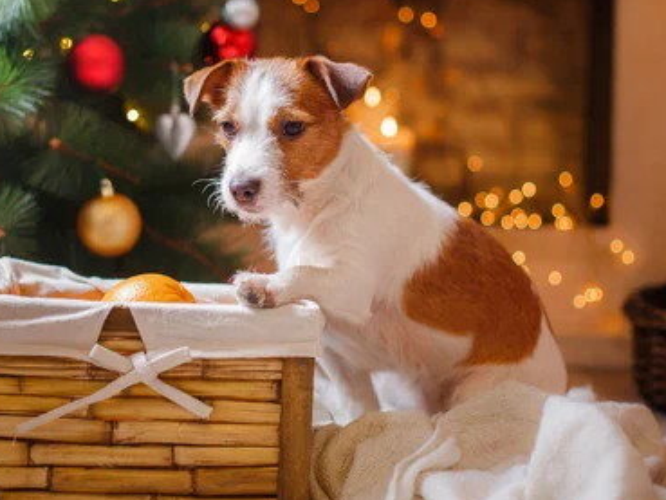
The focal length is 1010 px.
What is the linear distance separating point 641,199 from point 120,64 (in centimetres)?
198

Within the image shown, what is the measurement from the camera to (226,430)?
170 centimetres

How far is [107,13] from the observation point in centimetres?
249

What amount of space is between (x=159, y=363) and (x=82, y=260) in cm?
96

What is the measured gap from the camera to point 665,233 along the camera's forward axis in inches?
139

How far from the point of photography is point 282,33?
3571 millimetres

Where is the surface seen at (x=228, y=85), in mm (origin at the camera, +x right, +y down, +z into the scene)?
(-210, -330, 2007)

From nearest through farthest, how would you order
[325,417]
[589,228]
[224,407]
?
[224,407] → [325,417] → [589,228]

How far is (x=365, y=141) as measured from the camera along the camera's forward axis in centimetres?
208

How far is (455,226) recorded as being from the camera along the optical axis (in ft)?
7.08

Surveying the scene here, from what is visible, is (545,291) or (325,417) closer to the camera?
(325,417)

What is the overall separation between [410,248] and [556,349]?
0.47 metres

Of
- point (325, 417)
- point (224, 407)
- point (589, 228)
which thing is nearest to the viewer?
point (224, 407)

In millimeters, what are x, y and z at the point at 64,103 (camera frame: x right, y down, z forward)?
(-649, -353, 2395)

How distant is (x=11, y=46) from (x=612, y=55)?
211 cm

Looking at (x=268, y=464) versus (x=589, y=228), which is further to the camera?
(x=589, y=228)

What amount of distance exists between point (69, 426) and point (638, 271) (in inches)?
94.2

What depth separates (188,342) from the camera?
1.66 m

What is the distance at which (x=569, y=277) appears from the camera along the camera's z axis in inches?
140

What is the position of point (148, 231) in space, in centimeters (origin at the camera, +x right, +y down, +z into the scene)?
(-47, -5, 256)

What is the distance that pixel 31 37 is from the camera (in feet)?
7.53

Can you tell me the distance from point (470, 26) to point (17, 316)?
239 centimetres

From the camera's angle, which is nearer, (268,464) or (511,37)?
(268,464)
